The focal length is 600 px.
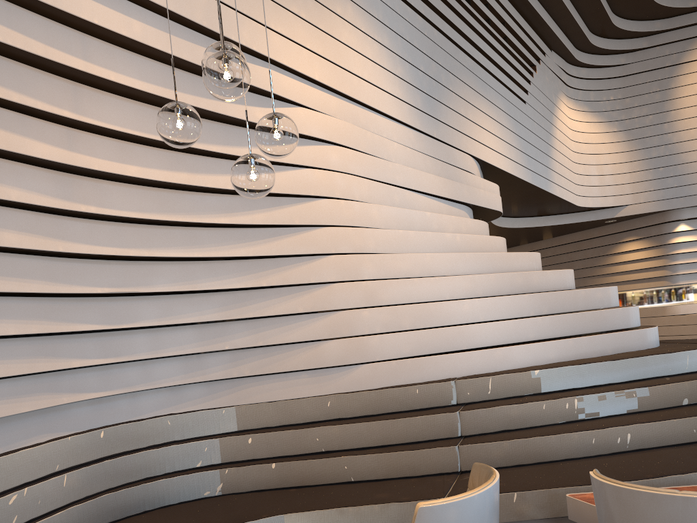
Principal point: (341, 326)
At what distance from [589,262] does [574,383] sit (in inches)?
340

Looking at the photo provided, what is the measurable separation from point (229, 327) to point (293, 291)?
448 millimetres

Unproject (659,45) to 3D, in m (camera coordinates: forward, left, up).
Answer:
(9.94, -5.27, 4.64)

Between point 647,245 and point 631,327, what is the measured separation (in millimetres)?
6822

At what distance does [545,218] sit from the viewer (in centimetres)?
1046

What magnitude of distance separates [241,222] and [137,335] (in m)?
0.87

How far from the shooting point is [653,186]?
33.0ft

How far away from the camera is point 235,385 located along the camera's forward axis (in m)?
3.79

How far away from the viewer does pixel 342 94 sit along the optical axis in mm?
4057

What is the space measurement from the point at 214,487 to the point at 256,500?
1.02ft

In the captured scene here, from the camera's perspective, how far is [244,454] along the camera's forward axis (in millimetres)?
3728

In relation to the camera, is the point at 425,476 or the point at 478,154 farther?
the point at 478,154

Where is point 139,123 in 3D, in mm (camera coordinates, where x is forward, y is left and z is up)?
(2885, 973, 975)

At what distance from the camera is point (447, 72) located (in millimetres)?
5572

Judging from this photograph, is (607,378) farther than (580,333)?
No

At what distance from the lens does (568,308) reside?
15.4 ft

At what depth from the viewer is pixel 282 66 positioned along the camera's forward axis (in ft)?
11.6

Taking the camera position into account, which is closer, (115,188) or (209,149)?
(115,188)

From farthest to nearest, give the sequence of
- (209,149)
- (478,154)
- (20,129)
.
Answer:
(478,154)
(209,149)
(20,129)

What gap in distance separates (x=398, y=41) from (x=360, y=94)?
0.92 meters

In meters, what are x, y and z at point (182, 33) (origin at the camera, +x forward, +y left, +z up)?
(2.92, 0.78, 1.43)

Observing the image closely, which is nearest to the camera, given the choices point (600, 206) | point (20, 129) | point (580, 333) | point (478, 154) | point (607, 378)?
point (20, 129)

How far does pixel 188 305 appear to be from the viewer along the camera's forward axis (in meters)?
3.49
